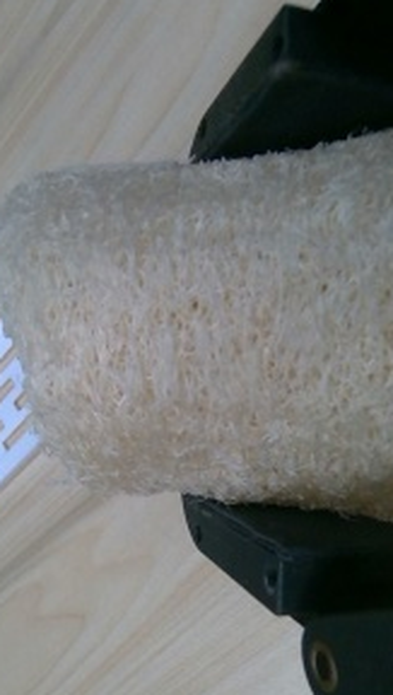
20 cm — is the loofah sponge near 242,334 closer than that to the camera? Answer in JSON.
{"value": true}
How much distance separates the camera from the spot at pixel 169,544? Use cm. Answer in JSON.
{"value_cm": 18.9}
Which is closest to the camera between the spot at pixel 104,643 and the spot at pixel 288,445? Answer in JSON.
{"value": "spot at pixel 288,445"}
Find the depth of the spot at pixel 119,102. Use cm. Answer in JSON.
{"value_cm": 20.8}
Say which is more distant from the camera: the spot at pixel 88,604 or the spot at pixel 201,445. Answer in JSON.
{"value": "spot at pixel 88,604"}
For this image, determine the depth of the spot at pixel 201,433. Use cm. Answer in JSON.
{"value_cm": 7.3}
